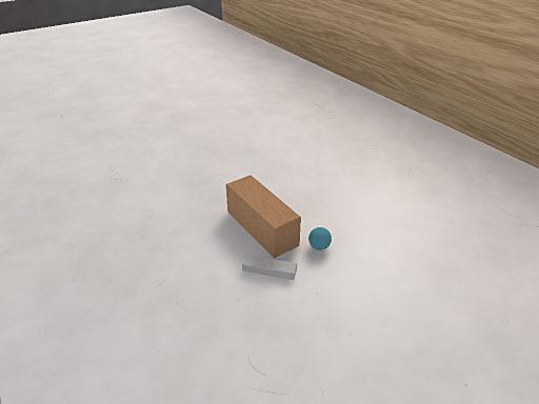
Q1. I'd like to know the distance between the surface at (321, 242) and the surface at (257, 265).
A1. 7 cm

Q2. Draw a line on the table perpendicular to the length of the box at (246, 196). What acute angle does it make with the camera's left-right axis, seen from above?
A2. 35°

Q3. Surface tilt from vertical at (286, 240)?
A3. 0°

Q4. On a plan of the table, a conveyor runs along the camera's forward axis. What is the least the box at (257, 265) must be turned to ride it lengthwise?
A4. 76°

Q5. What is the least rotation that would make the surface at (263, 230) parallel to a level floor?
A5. 90°

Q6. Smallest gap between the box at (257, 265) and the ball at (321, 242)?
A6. 3 cm

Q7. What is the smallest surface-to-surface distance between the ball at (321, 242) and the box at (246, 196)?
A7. 1 cm

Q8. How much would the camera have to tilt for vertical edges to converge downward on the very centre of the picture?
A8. 53°

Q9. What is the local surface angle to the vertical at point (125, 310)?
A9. 90°

